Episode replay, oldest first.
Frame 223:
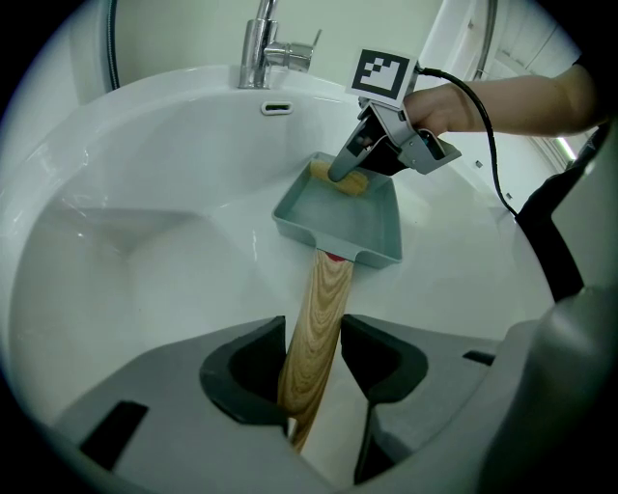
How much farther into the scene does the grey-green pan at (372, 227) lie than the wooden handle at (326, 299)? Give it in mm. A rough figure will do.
122 millimetres

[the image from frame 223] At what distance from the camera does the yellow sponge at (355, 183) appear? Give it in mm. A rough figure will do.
223 millimetres

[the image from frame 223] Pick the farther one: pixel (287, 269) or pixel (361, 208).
Pixel (361, 208)

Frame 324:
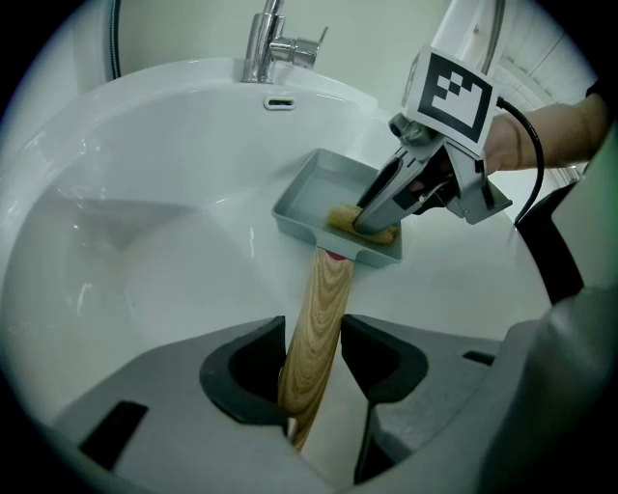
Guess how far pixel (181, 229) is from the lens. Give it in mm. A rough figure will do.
138 millimetres

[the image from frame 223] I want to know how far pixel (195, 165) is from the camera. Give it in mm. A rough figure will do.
127 millimetres

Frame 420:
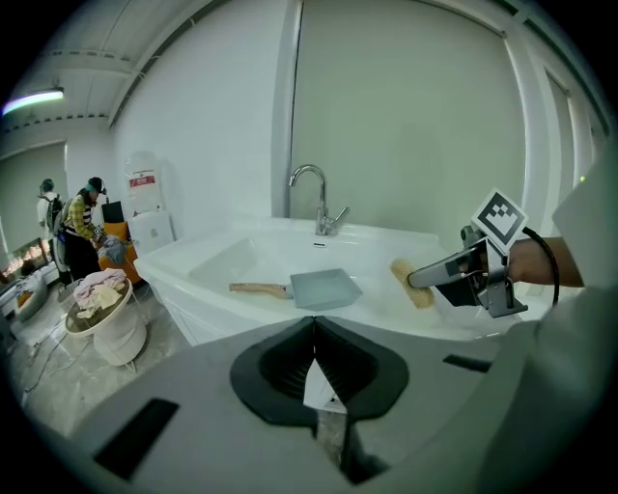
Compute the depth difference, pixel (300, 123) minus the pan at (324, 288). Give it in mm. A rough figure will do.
143 millimetres

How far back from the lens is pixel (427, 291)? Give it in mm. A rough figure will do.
182 millimetres

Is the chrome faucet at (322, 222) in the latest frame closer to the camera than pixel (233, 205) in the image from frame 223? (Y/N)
N

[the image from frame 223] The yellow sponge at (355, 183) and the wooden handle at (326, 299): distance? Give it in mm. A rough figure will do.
197 millimetres

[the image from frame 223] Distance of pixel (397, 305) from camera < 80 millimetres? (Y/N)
N

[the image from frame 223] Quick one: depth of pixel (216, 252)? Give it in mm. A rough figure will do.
146 millimetres

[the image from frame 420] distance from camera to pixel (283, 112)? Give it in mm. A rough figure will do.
561 millimetres

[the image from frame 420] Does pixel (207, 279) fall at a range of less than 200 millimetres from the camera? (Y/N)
N

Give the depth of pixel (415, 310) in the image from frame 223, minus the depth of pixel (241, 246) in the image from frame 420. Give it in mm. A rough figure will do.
-361 millimetres

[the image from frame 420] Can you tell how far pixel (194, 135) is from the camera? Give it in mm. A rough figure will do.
618 millimetres

